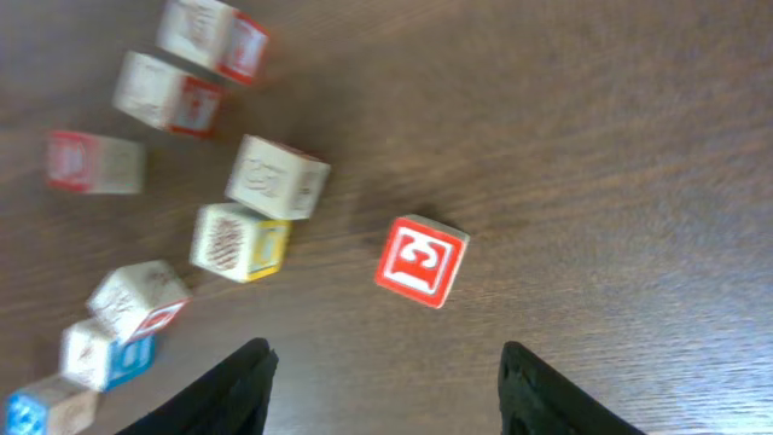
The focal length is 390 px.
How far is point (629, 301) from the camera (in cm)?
16.9
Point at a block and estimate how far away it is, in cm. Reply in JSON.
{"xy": [425, 248], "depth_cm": 16.0}
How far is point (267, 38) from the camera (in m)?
0.211
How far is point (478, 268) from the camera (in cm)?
18.5
